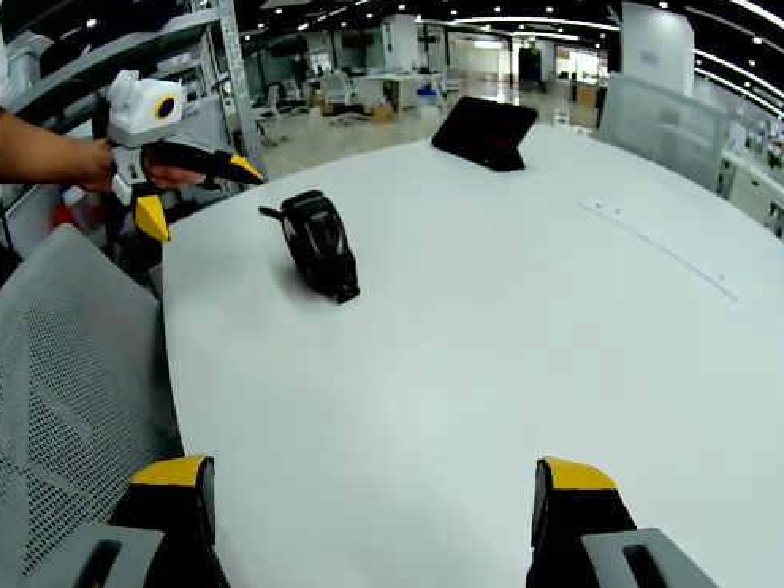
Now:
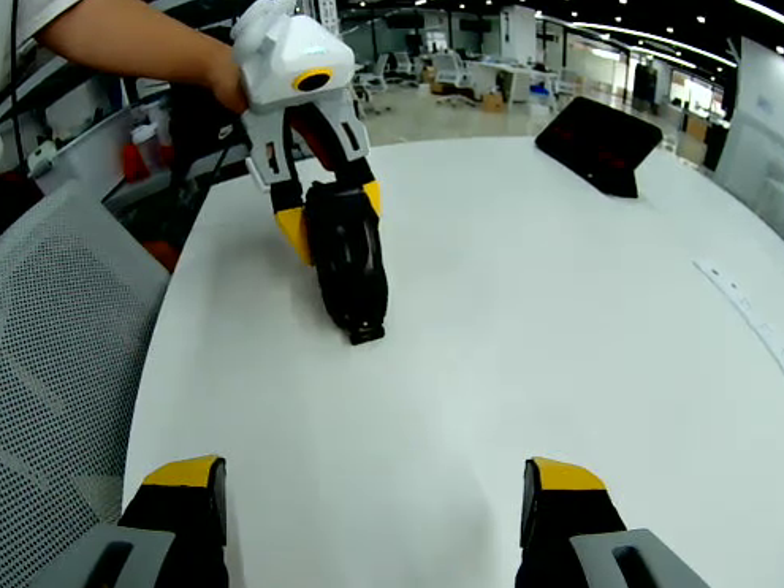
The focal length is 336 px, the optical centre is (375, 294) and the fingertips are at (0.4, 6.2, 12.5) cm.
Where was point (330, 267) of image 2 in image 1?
[314, 251]
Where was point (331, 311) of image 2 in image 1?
[316, 287]
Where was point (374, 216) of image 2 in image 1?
[335, 210]
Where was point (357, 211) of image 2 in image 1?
[321, 209]
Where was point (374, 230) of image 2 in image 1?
[339, 220]
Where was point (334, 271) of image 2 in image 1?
[318, 254]
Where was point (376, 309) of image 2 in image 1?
[351, 276]
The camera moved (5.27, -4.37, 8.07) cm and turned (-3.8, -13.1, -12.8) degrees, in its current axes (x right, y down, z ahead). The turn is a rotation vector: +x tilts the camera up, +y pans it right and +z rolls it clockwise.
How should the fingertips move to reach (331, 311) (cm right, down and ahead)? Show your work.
Match in image 1: (316, 287)
Lens distortion: small
With the camera's turn undone = (316, 287) rotated by (3.8, 13.1, 12.8) degrees = (398, 261)
Disparity in x = 398 - 331 = 67 px
Pixels from centre = 398 - 375 = 23 px
Depth = (focal length · move right - pixels from centre · move ahead) / disparity = (336 · 5.27 - 23 · 8.07) / 67 = (1770.72 - 185.61) / 67 = 1585.11 / 67 = 23.7 cm
Right of the camera = (x - centre x) · depth / focal length = (331 - 375) · 23.7 / 336 = -3.1 cm
Down from the camera = (y - centre y) · depth / focal length = (311 - 294) · 23.7 / 336 = 1.2 cm
Offset = (right, down, depth) - fingertips = (-3.1, 1.2, 23.7) - (0.4, 6.2, 12.5) = (-3.5, -5.0, 11.2) cm
If I closed now, would that point be between the fingertips? no
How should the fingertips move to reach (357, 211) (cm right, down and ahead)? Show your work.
Match in image 1: (321, 209)
Lens distortion: small
With the camera's turn undone = (321, 209) rotated by (3.8, 13.1, 12.8) degrees = (420, 184)
Disparity in x = 420 - 357 = 63 px
Pixels from centre = 420 - 375 = 45 px
Depth = (focal length · move right - pixels from centre · move ahead) / disparity = (336 · 5.27 - 45 · 8.07) / 63 = (1770.72 - 363.15) / 63 = 1407.57 / 63 = 22.3 cm
Right of the camera = (x - centre x) · depth / focal length = (357 - 375) · 22.3 / 336 = -1.2 cm
Down from the camera = (y - centre y) · depth / focal length = (211 - 294) · 22.3 / 336 = -5.5 cm
Offset = (right, down, depth) - fingertips = (-1.2, -5.5, 22.3) - (0.4, 6.2, 12.5) = (-1.6, -11.7, 9.8) cm
If I closed now, would that point be between the fingertips? no
